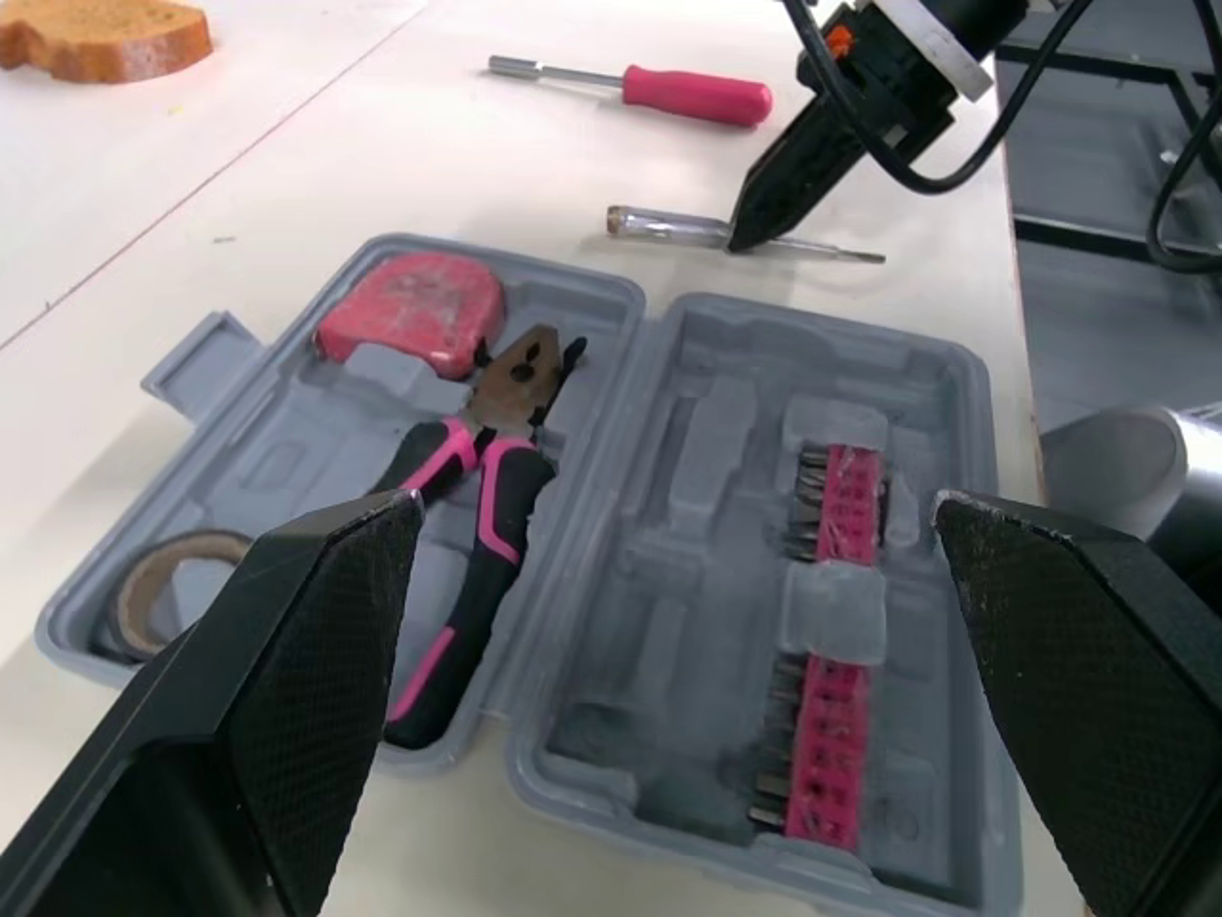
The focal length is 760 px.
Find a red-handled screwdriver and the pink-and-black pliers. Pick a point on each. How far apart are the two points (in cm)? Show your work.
Red-handled screwdriver: pixel (701, 96), depth: about 42.3 cm
Pink-and-black pliers: pixel (489, 434), depth: about 24.8 cm
Gap across the image: about 21.5 cm
Depth gap = 42.3 - 24.8 = 17.5 cm
Straight-line distance = sqrt(gap across the image^2 + depth gap^2) = sqrt(21.5^2 + 17.5^2) = 27.7 cm
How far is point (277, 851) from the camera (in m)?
0.06
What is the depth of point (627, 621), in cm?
21.0
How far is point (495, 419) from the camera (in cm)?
25.0
